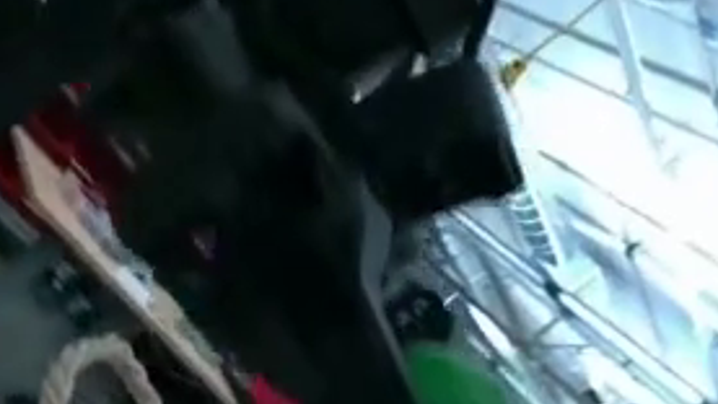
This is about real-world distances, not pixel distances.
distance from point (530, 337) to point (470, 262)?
65.4 cm

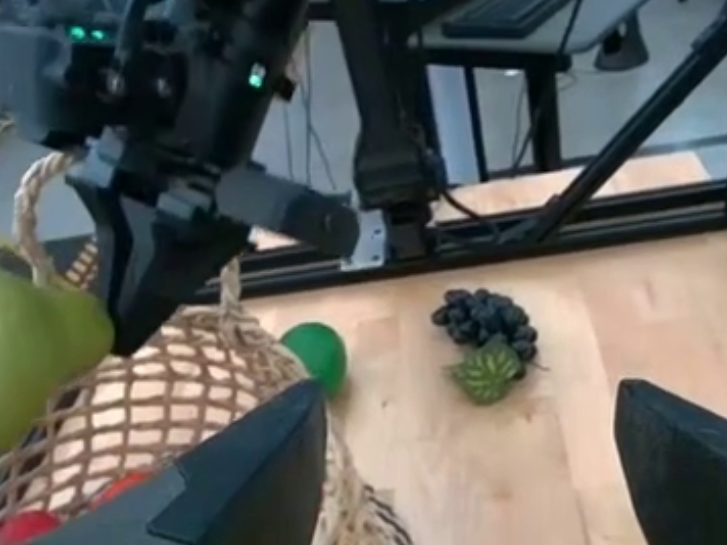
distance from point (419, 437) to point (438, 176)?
29.3 cm

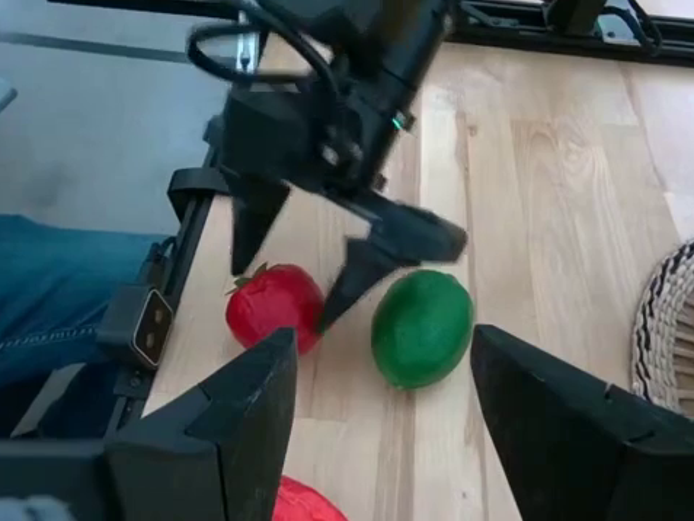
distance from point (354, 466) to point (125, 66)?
190.8 cm

